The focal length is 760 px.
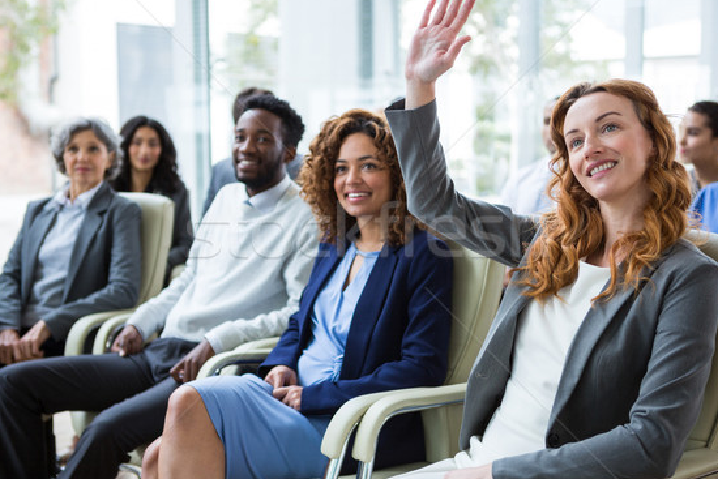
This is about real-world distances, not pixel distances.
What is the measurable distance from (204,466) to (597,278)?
2.89ft

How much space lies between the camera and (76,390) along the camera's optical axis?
7.27ft

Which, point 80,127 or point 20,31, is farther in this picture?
point 20,31

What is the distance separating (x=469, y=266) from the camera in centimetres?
187

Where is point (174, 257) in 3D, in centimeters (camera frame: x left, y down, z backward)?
(82, 8, -339)

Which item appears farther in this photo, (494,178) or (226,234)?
(494,178)

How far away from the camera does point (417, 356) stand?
173cm

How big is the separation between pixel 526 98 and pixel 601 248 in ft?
11.7

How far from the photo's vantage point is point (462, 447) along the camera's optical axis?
5.05 ft

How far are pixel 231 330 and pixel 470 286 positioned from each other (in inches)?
28.9

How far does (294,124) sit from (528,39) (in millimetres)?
2804

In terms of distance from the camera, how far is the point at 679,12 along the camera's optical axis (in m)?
4.48

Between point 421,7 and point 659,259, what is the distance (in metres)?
4.16

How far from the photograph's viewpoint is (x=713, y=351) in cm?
126

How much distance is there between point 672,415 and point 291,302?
1.25 metres

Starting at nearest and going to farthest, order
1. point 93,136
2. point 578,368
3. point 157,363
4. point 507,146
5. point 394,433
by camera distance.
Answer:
1. point 578,368
2. point 394,433
3. point 157,363
4. point 93,136
5. point 507,146

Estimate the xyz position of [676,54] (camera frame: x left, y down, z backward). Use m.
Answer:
(-1.89, -1.10, -4.50)

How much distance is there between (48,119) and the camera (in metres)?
3.95

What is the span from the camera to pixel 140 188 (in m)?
3.68

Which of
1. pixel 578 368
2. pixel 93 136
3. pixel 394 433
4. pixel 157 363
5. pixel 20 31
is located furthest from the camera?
pixel 20 31

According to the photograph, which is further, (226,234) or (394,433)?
(226,234)

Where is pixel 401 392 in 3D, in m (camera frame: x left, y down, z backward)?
(-0.09, 0.33, -1.66)

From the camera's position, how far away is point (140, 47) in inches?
173
